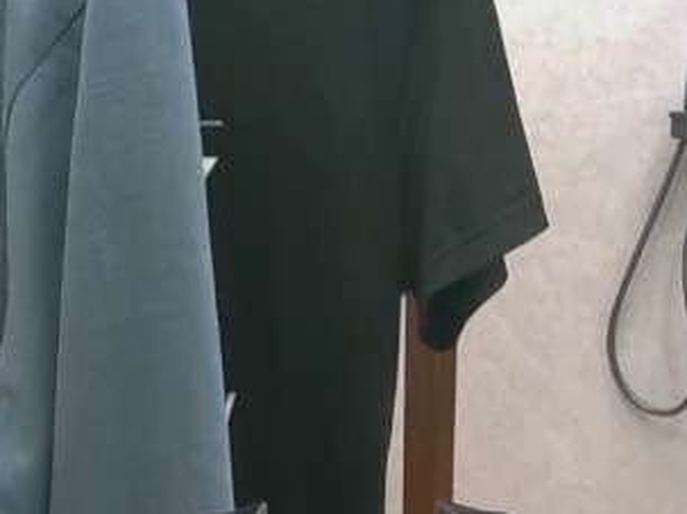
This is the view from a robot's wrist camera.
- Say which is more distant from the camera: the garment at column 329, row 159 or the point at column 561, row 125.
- That's the point at column 561, row 125.
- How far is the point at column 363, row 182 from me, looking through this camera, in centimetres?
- 49.4 centimetres from the camera.
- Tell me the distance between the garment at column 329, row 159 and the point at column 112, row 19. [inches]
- approx 6.5 inches
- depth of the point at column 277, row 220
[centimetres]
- Roughly 50.0 centimetres from the viewpoint.
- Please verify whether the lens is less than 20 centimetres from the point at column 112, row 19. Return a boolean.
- false
